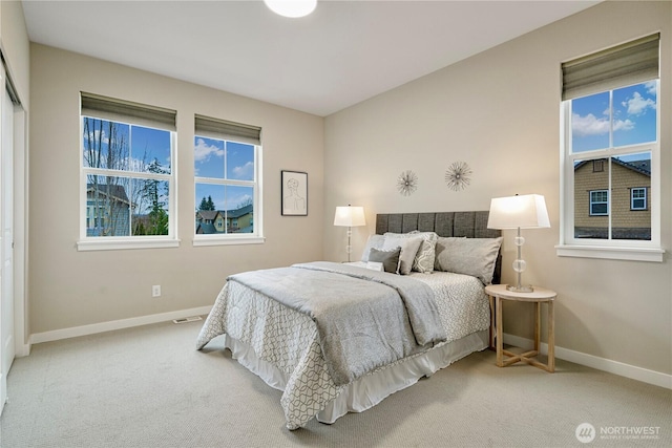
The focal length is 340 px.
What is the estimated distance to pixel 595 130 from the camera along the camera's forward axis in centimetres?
266

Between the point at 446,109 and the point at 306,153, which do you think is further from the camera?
the point at 306,153

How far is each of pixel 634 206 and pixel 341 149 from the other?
334cm

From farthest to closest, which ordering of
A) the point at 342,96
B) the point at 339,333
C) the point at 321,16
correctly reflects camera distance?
the point at 342,96 > the point at 321,16 > the point at 339,333

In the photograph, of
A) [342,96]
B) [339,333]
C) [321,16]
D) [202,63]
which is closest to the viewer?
[339,333]

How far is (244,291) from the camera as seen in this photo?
2666 millimetres

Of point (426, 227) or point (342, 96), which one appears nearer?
point (426, 227)

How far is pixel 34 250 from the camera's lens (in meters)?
3.06

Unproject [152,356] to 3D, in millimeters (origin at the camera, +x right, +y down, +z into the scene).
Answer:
(-1521, 1099, 2791)

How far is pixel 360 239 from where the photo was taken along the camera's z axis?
457 centimetres

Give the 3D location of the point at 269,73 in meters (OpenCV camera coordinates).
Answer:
(-0.73, -1.64, 3.68)

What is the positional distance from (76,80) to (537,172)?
4333 millimetres

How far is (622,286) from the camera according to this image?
242 cm

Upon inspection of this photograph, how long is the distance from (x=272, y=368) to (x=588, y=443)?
5.95 ft

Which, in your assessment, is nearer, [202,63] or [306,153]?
[202,63]

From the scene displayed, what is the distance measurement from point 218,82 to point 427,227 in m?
2.90

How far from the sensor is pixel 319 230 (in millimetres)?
5172

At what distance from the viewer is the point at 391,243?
3328 millimetres

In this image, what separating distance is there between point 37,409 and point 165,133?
288 cm

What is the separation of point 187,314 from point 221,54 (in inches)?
112

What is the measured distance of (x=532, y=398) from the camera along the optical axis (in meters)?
2.12

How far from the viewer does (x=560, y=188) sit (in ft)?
8.86

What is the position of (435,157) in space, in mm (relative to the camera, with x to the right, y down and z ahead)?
(1075, -717, 3643)
